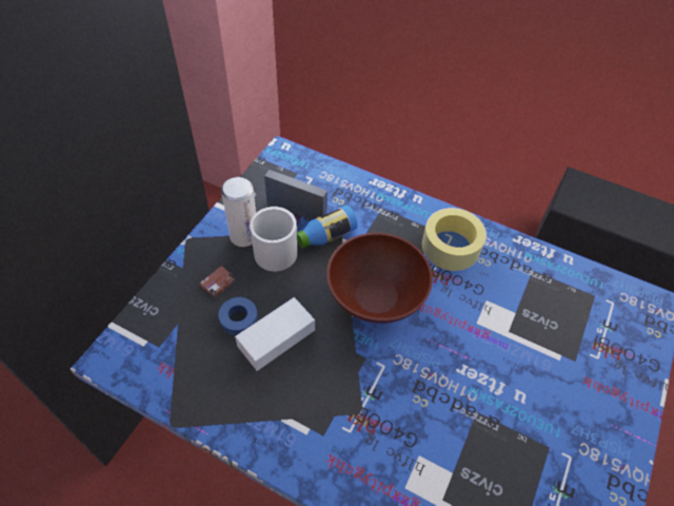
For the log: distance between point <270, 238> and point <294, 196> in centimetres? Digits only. 9
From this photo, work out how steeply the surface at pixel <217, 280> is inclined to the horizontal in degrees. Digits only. 0
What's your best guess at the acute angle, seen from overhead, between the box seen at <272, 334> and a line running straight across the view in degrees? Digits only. 40
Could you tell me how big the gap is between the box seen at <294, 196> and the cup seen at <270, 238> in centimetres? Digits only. 6
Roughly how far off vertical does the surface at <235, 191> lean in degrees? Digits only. 89
